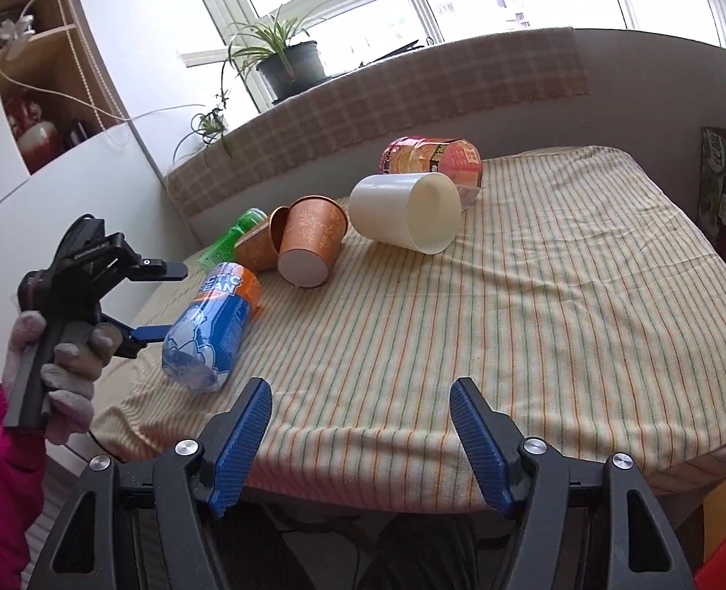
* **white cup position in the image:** (409, 211)
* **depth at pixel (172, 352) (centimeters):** 22.2
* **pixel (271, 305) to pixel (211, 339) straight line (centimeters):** 10.5
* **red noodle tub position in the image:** (435, 159)
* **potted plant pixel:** (283, 59)
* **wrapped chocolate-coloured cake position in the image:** not visible
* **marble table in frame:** no
